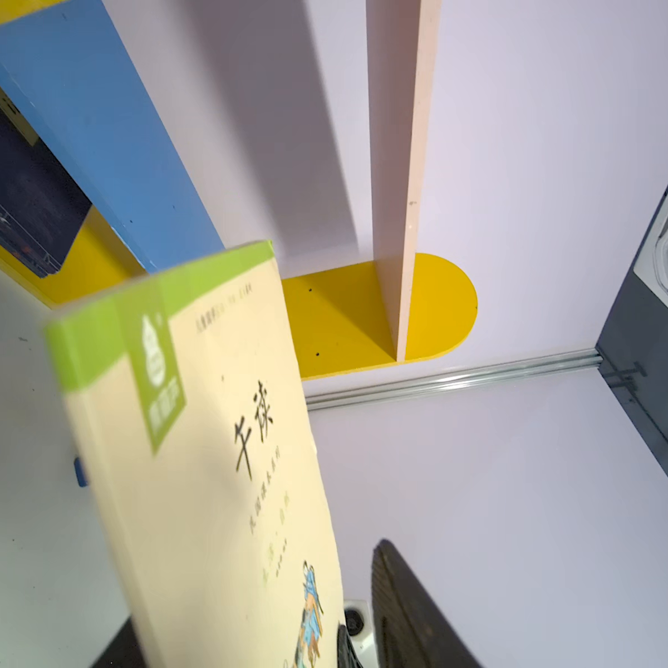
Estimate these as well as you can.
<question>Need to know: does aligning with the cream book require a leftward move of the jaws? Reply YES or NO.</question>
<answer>YES.</answer>
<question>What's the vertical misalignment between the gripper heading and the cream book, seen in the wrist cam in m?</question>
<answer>In the end effector frame, the vertical misalignment between the approach axis and the cream book is 0.054 metres up.</answer>
